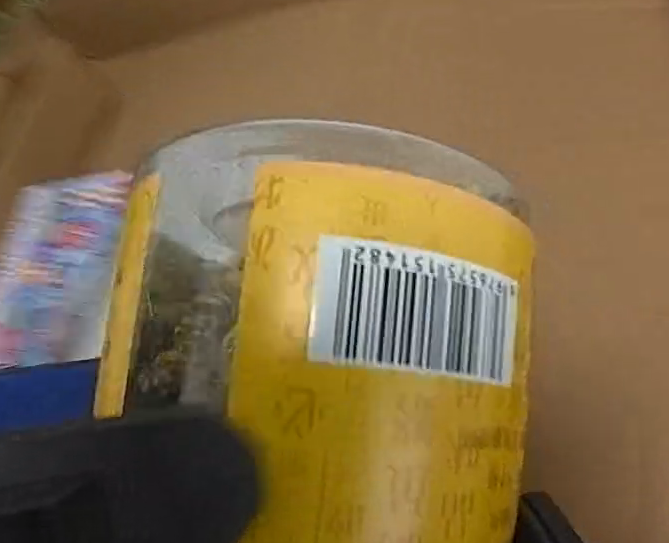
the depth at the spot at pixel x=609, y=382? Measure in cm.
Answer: Around 18.4 cm
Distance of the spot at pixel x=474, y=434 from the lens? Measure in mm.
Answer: Around 86 mm
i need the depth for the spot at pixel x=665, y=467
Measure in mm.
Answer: Around 164 mm
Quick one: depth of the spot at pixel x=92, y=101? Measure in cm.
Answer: Around 36.5 cm
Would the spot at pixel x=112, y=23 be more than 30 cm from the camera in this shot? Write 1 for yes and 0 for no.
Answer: 1
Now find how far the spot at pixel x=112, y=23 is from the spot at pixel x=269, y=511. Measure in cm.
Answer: Around 39.2 cm
